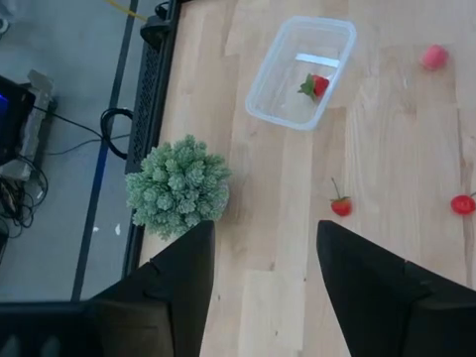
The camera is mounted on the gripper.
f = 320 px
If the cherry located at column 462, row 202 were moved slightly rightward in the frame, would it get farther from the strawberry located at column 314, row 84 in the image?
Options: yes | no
yes
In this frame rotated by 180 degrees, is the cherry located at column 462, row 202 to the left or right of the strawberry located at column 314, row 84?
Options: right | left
left
